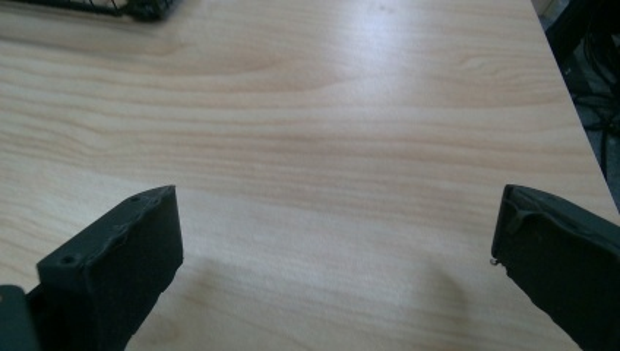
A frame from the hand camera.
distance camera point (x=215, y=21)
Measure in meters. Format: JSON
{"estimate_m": 0.181}
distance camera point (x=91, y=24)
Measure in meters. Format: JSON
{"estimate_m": 0.175}
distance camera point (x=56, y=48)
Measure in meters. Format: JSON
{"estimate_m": 0.162}
